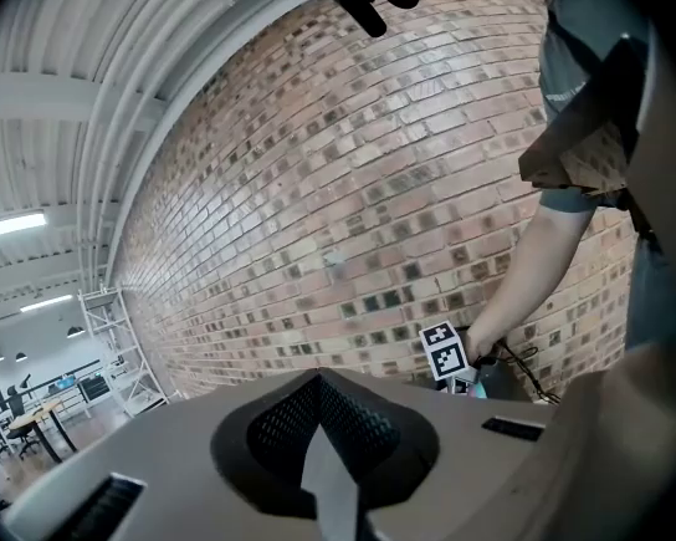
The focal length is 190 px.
Range to the surface at (373,180)? [cm] Tell me briefly.
It's roughly 51.1 centimetres from the lens.
Work out whether the surface at (164,366) or the surface at (333,263) is the more distant one. Tell me briefly.
The surface at (164,366) is the farther one.
Tell me how far it is between the surface at (333,263) and the surface at (236,355). [cm] Tell me briefly.
Straight line: 76.6 centimetres.
Which has the larger distance to the camera, the surface at (236,355) or the surface at (334,274)? Tell me briefly.
The more distant is the surface at (236,355).
Find the distance between the surface at (409,131) and the camera. [cm] Tell me briefly.
Roughly 44.9 centimetres from the viewpoint.
Let me know the depth of the surface at (485,282). [cm] Tell me briefly.
The surface at (485,282) sits about 46.5 centimetres away.
